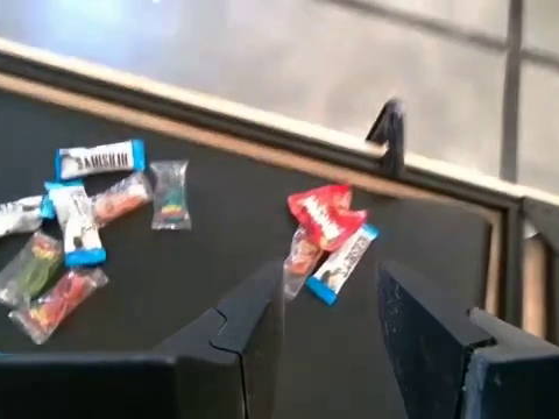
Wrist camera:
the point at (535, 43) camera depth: 175.2 centimeters.
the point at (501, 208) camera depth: 41.9 centimeters.
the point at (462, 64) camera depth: 166.3 centimeters.
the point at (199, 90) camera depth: 150.0 centimeters.
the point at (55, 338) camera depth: 35.1 centimeters.
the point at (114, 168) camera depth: 40.4 centimeters.
